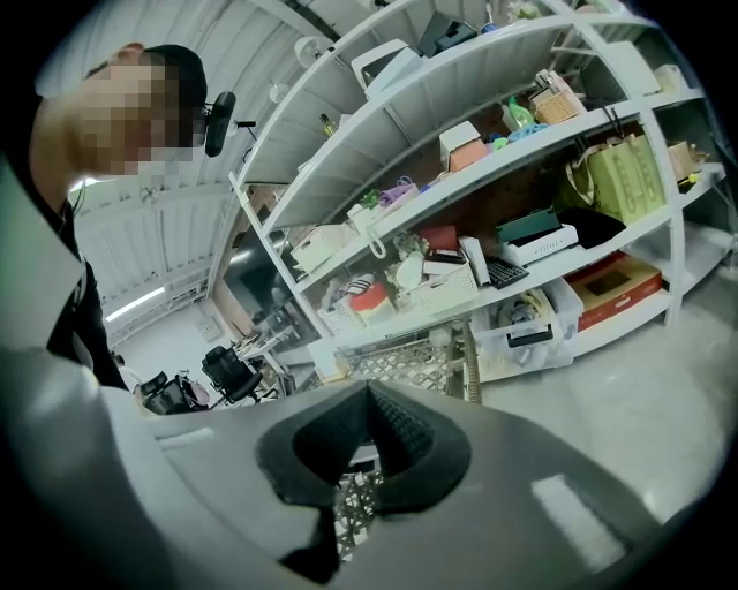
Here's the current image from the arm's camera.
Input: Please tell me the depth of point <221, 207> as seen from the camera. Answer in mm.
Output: 2002 mm.
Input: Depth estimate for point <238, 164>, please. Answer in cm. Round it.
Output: 152 cm.
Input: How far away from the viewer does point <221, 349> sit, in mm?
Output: 1990 mm.
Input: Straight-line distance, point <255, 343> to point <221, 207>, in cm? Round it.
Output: 214 cm.
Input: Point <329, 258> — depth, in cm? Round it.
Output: 80 cm.
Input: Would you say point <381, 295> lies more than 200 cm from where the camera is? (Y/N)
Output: N.
